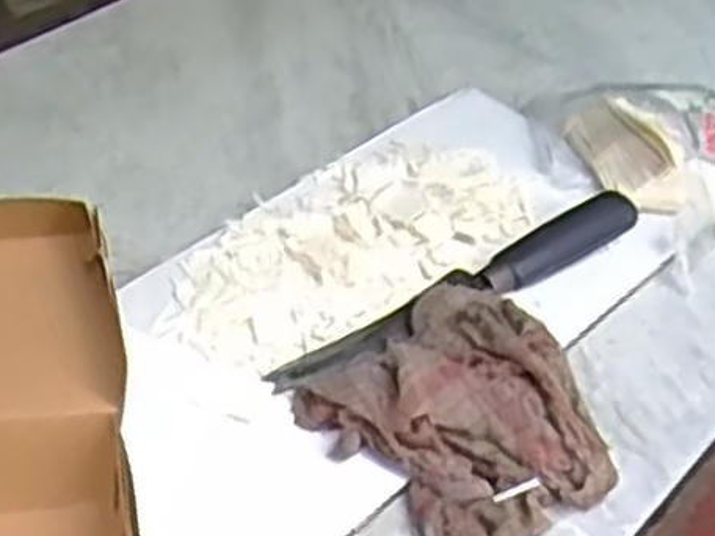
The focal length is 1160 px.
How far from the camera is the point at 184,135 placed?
0.714 meters

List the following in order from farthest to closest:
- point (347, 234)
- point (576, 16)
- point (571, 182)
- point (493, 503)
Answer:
1. point (576, 16)
2. point (571, 182)
3. point (347, 234)
4. point (493, 503)

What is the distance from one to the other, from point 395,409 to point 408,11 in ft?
1.353

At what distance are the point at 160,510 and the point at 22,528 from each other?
61 millimetres

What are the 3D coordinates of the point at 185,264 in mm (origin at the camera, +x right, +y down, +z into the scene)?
(-91, -2, 612)

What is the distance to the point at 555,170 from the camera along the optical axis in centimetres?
71.9

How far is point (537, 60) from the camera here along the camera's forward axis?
2.717 ft

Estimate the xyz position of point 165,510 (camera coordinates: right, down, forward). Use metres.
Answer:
(-0.085, 0.107, 0.504)

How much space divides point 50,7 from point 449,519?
747 mm

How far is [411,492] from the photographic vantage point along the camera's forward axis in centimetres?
52.8

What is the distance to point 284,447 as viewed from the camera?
1.766 feet

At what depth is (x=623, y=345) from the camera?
0.637 m

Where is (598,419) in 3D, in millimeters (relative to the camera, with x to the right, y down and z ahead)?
(119, 76, 589)

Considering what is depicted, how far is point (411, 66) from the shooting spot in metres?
0.809

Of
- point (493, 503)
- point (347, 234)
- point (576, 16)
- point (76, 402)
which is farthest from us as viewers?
point (576, 16)

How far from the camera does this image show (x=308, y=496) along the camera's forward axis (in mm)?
524

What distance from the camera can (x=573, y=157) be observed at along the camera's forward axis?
28.43 inches

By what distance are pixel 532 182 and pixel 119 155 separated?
0.817 ft

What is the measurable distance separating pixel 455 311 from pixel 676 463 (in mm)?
129

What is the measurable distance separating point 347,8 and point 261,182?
0.714 ft

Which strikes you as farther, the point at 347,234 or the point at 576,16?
the point at 576,16

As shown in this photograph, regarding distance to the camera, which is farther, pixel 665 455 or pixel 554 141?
pixel 554 141
